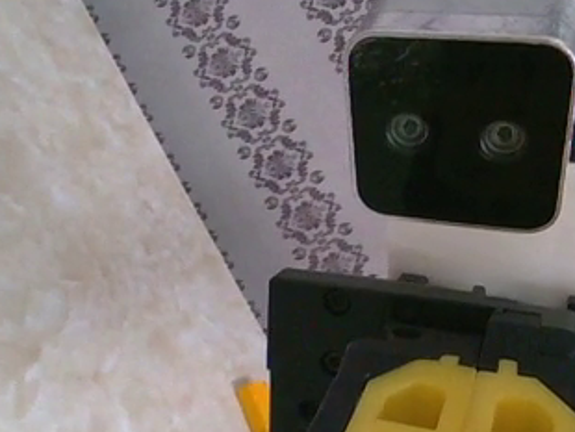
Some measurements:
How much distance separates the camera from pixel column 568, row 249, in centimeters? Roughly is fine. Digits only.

16

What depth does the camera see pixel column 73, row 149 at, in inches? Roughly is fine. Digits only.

23

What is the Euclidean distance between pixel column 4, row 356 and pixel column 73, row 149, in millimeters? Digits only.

210

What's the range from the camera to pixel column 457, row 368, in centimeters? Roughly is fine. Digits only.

14

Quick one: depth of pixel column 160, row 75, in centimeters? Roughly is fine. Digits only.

78

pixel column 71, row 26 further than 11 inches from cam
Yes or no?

yes

